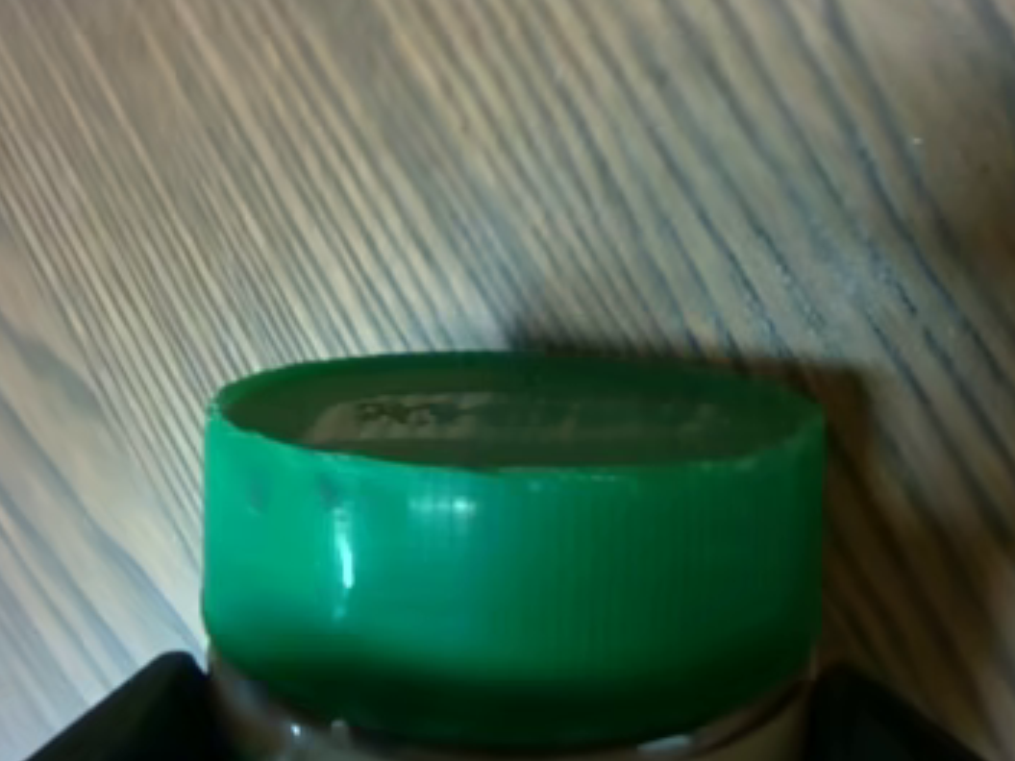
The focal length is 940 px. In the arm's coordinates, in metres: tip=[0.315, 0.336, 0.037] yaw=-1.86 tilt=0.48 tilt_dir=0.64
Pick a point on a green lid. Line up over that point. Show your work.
Green lid: pixel (517, 526)
Spot straight below the gripper: (534, 708)
Gap right in the image ≈ 0.006 m
Gap up in the image ≈ 0.025 m
Image right, in the arm's axes = (cos(yaw), sin(yaw)) = (cos(-1.86), sin(-1.86)) = (-0.285, -0.958)
Image up, in the arm's axes = (-sin(yaw), cos(yaw)) = (0.958, -0.285)
Move = gap right × image right + gap up × image up = 0.006 × (-0.285, -0.958) + 0.025 × (0.958, -0.285) = (0.022, -0.013) m
Goal = tip + move = (0.315, 0.336) + (0.022, -0.013) = (0.337, 0.323) m
Length of the move = √(0.022² + (-0.013)²) = 0.026 m
Lined up before moving (within 0.02 m)? 0.026 ≥ 0.02, so no
